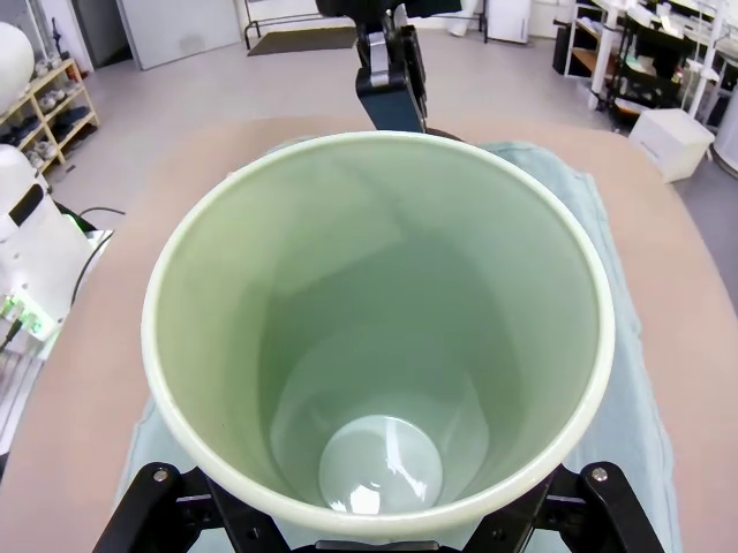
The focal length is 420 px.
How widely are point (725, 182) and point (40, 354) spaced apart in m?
2.986

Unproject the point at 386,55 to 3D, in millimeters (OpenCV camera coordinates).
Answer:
(7, -135, 219)

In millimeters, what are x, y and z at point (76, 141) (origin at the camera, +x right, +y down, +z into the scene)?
(-2185, -1066, 2388)

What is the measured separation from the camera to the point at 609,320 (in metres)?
0.078

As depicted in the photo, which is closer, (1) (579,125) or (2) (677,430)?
(2) (677,430)

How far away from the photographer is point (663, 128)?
157.6 cm

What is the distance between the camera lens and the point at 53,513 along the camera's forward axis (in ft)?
0.652

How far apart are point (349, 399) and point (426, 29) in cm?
376.9

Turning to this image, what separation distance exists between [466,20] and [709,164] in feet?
7.294

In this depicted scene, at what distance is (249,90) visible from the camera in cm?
251.6

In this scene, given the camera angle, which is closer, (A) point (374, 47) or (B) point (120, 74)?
(A) point (374, 47)

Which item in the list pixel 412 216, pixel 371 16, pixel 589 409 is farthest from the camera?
pixel 371 16

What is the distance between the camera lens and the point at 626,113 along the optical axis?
6.744ft

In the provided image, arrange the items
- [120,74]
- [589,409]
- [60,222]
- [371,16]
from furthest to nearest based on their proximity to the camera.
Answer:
[120,74], [60,222], [371,16], [589,409]

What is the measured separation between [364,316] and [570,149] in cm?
39.1

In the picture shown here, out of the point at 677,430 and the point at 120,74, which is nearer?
the point at 677,430

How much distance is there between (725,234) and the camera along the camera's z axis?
1.548 meters

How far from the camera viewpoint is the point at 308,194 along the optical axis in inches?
4.54

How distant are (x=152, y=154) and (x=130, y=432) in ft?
7.679

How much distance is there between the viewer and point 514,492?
6.4 cm

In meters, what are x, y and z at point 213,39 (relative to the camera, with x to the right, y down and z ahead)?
(-1.466, -2.250, 3.160)

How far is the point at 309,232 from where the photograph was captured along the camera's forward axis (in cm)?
12.3

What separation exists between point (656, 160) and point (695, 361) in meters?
1.974
